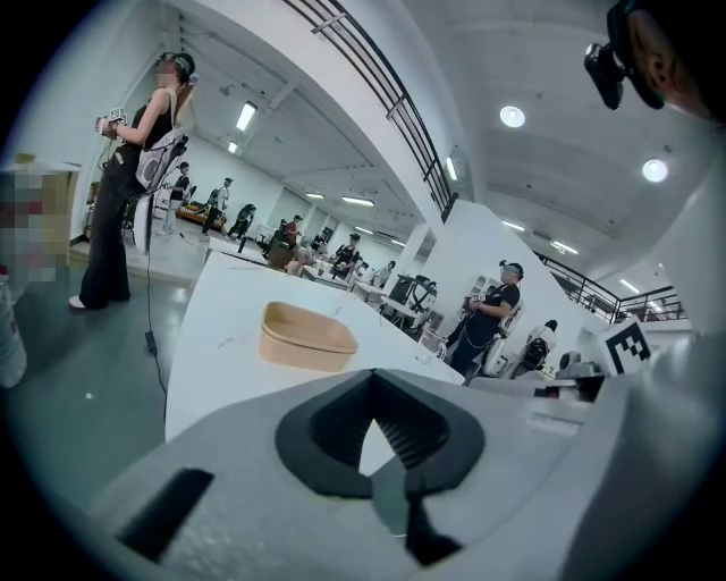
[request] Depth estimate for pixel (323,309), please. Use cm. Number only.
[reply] 54.7
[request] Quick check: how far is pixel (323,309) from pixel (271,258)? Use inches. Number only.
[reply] 157.2
